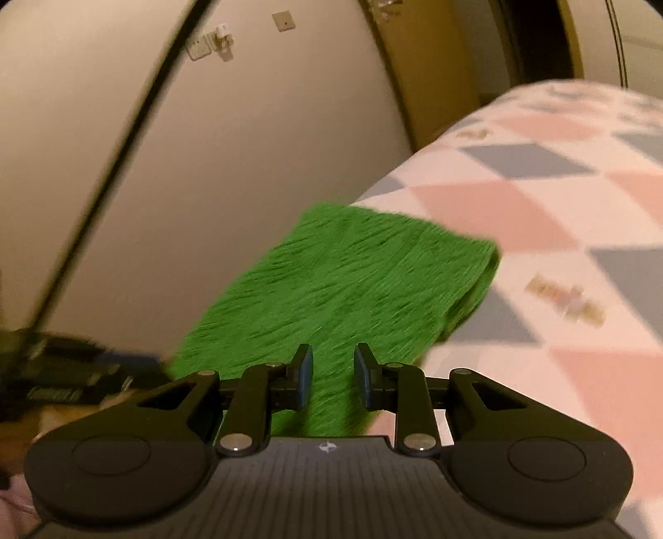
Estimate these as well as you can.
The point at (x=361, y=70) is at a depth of 126.3cm.
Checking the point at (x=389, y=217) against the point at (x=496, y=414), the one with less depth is the point at (x=496, y=414).
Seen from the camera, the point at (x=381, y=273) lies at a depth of 23.6cm.
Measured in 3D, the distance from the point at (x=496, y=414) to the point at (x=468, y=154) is 48.2cm.
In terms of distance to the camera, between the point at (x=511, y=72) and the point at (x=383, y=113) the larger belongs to the point at (x=511, y=72).
